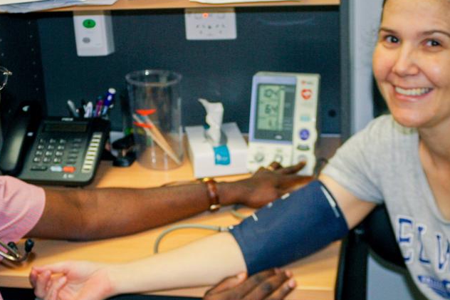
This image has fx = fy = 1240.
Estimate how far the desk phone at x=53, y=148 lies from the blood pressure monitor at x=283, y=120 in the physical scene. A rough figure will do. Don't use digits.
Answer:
Forty centimetres.
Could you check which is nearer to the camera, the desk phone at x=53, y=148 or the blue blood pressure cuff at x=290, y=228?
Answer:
The blue blood pressure cuff.
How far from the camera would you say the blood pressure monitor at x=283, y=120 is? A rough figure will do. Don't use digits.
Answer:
Two hundred thirteen centimetres.
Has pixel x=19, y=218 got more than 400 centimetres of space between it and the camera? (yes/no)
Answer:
No.
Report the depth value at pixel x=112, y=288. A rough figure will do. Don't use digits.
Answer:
One hundred eighty-two centimetres.
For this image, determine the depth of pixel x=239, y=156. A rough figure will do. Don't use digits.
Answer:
Two hundred thirteen centimetres.
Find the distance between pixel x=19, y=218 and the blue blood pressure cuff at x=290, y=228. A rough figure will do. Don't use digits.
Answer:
Forty-two centimetres.
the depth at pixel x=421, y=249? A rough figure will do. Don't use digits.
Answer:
One hundred eighty-two centimetres.
